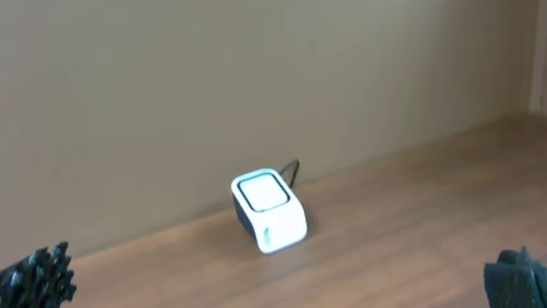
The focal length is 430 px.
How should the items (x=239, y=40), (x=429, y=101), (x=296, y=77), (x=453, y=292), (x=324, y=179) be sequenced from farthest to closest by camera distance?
(x=429, y=101) → (x=324, y=179) → (x=296, y=77) → (x=239, y=40) → (x=453, y=292)

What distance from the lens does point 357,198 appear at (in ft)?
2.714

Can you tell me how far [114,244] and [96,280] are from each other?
0.285 feet

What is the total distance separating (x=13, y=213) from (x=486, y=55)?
1020 mm

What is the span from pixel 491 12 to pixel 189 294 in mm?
876

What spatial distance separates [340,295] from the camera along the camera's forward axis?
605 mm

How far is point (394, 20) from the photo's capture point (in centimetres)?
86.0

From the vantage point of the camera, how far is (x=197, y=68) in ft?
2.401

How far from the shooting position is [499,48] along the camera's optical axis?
1.004m

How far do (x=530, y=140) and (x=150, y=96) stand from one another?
82.0 centimetres

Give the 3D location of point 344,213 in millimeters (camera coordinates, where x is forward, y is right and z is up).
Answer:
(786, 128, -105)

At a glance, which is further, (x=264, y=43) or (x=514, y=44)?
(x=514, y=44)

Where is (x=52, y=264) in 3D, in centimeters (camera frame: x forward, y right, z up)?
(9.4, -4.7, -2.4)

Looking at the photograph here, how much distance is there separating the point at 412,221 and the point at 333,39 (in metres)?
0.364

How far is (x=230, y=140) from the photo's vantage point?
2.629 ft

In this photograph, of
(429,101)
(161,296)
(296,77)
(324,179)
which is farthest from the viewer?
(429,101)

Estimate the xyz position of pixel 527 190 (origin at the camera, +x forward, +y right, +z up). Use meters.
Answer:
(0.778, 0.460, -0.066)

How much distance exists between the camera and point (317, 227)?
0.758 m

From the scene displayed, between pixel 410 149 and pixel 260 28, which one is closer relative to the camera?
pixel 260 28

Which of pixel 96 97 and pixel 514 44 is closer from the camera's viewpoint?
pixel 96 97

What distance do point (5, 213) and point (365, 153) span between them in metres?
0.681

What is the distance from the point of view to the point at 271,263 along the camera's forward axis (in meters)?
0.685

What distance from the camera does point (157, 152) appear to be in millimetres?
754
